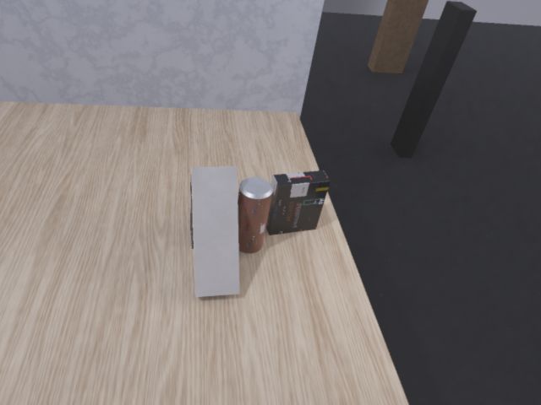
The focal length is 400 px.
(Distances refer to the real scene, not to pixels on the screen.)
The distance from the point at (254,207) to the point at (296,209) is 4.5 inches.
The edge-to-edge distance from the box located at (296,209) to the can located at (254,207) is 0.8 inches.
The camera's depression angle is 40 degrees.
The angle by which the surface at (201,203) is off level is 53 degrees.
